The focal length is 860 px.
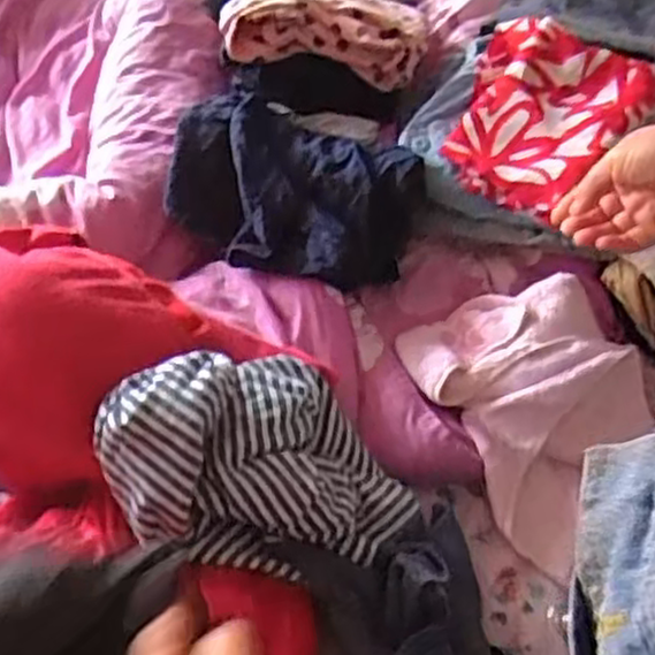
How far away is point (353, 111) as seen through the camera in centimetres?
98.2

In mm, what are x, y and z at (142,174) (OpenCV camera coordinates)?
(-185, -153, 861)

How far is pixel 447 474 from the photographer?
76.6 centimetres

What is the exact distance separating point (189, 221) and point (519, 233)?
1.075ft

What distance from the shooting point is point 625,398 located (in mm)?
799

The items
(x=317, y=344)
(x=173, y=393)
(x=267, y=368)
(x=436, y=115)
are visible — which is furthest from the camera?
(x=436, y=115)

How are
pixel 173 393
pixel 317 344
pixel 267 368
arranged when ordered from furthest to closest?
pixel 317 344, pixel 267 368, pixel 173 393

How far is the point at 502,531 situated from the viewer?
0.740 metres

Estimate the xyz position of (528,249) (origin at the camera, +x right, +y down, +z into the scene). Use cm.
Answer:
(20.2, -7.9, 87.2)

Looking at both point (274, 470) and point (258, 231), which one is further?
point (258, 231)

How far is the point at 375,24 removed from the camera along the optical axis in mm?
930

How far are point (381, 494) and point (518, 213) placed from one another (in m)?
0.333

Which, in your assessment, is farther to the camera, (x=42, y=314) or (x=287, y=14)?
(x=287, y=14)

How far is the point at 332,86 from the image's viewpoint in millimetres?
958

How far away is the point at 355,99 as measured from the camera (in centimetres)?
97.2

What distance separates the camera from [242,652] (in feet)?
1.305

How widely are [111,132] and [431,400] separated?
43.7 cm

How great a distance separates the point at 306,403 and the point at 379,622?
173mm

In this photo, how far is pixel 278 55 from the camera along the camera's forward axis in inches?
37.19

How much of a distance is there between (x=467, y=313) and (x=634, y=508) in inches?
21.37

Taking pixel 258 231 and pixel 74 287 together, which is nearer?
pixel 74 287

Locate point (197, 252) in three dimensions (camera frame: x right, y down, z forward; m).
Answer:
(-0.127, -0.073, 0.841)

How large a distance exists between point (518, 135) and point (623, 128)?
103 mm
